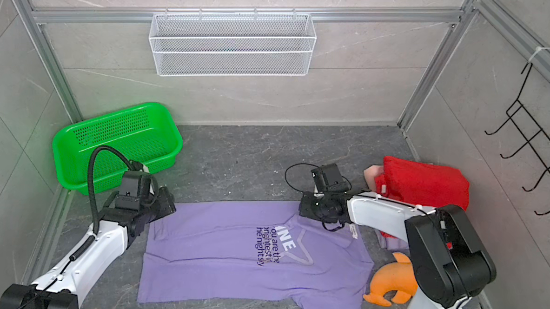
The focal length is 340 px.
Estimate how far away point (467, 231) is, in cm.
51.0
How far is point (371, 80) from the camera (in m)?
1.120
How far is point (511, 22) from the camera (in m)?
0.779
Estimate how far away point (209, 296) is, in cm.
84.8
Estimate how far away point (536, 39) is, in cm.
73.3
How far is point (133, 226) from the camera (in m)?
0.634
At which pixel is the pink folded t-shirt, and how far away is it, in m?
(370, 173), 1.073 m
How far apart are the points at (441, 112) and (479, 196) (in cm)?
28.7
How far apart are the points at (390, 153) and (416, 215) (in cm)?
67.1
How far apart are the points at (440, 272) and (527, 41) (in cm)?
59.7
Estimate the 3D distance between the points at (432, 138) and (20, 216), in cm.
127.4
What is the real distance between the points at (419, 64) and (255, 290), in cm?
85.7
